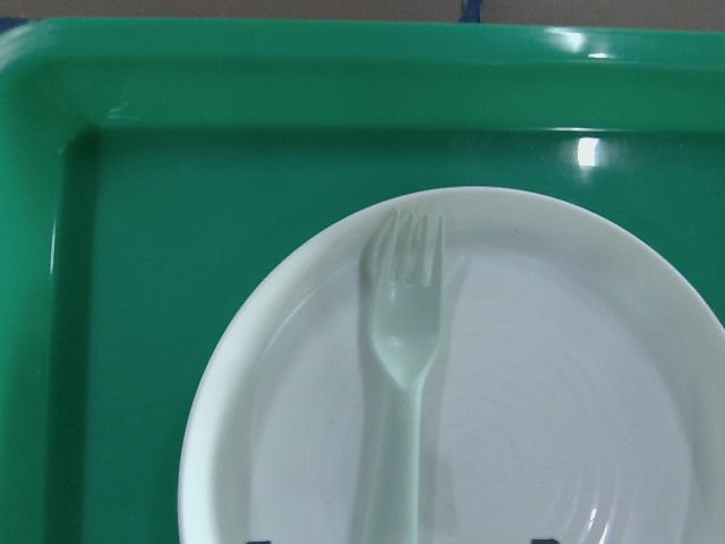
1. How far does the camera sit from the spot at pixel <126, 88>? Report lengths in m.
~0.171 meters
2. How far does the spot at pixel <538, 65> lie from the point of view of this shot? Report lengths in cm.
~17.2 centimeters
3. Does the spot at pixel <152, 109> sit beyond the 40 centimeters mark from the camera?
no
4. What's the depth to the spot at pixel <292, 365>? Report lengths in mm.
~173 millimeters
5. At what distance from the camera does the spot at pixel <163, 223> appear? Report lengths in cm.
~18.3 centimeters
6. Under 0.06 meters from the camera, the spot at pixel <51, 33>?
no
